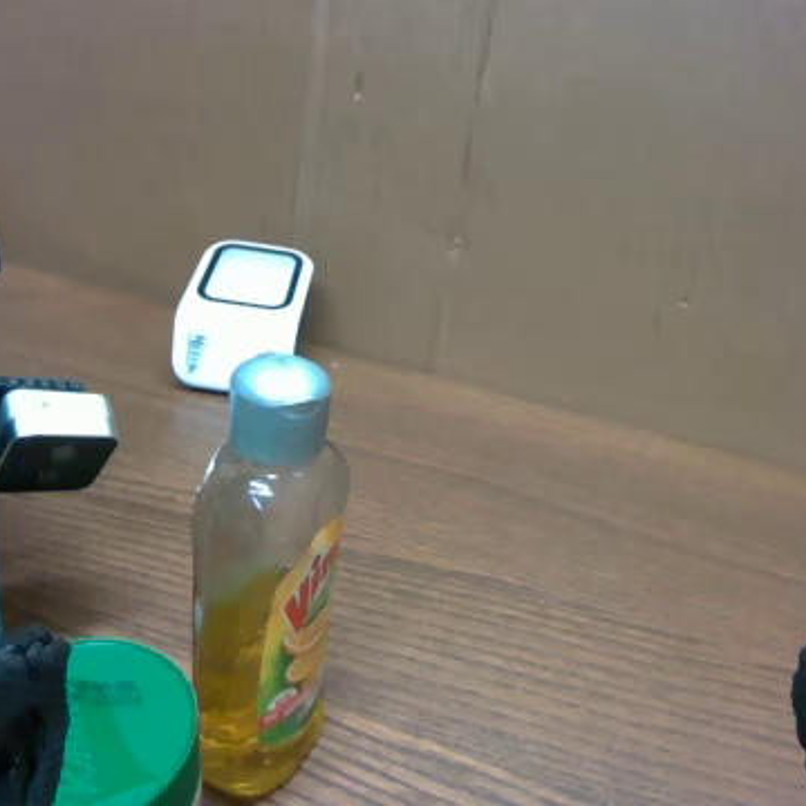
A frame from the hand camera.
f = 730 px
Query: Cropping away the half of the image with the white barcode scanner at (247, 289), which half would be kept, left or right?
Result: right
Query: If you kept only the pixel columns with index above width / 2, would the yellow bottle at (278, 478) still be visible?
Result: no
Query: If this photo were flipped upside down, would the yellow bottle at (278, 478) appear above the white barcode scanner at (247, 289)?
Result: yes
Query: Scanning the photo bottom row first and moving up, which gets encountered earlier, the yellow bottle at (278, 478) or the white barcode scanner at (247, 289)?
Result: the yellow bottle
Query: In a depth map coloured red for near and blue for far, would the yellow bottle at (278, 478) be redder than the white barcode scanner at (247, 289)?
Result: yes
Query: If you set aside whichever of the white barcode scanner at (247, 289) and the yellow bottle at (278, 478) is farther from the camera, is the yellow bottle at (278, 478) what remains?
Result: yes
